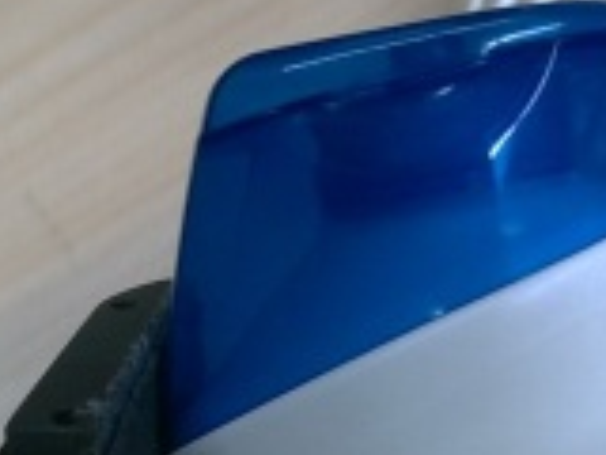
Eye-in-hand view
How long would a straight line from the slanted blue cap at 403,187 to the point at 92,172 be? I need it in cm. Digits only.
13.1
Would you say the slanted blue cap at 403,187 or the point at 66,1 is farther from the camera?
point at 66,1
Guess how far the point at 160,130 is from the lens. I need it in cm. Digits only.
19.8
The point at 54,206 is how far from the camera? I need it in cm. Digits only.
18.8
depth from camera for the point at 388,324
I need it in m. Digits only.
0.074
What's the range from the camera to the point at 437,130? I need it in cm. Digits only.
7.4
